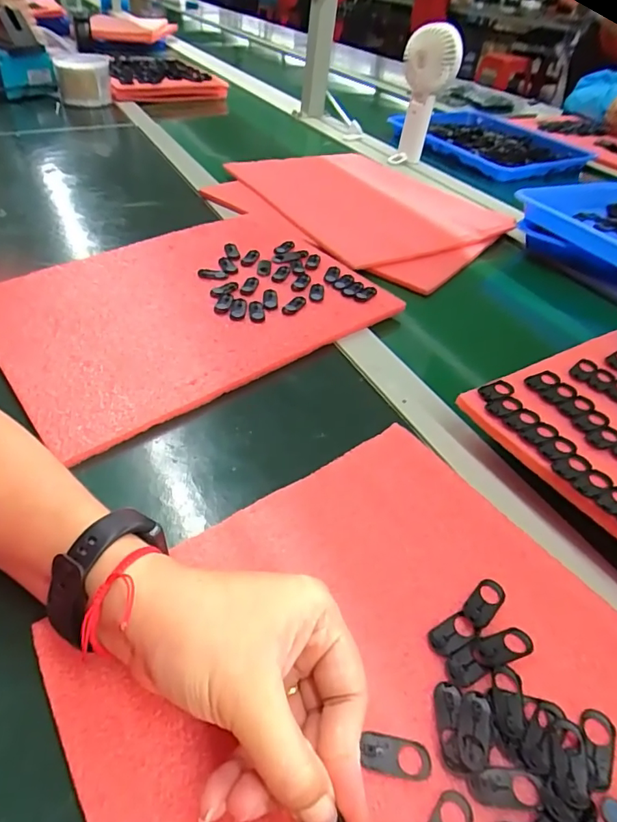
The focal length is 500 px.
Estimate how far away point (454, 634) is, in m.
0.253
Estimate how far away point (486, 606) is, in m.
0.265
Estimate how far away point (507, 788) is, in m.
0.206
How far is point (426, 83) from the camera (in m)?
0.795
